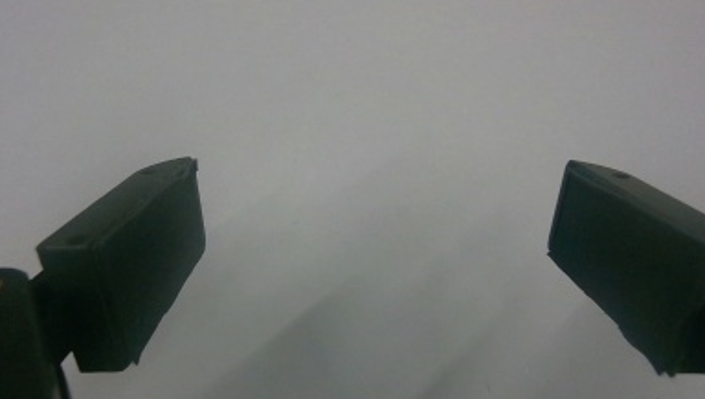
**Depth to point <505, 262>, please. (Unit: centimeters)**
13.2

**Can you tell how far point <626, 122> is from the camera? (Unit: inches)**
6.7

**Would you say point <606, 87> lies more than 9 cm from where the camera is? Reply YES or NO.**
YES

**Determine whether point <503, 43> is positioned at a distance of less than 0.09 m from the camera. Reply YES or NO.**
NO

